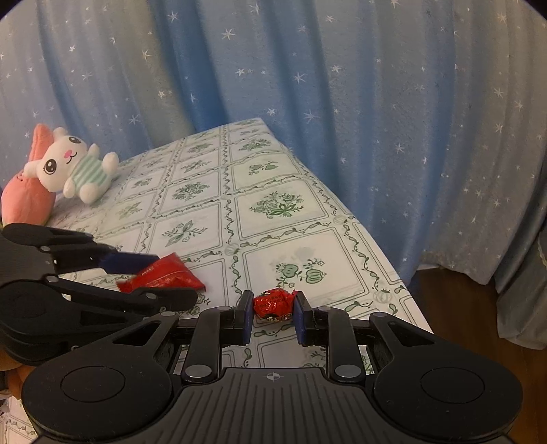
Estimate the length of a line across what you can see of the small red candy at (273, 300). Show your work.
Physical size ≈ 1.9 cm
Endpoints: (271, 321), (276, 287)
Size in the image = √((276 - 271)² + (321 - 287)²) = 34 px
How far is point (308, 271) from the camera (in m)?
0.197
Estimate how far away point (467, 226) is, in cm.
78.6
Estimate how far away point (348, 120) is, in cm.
57.2
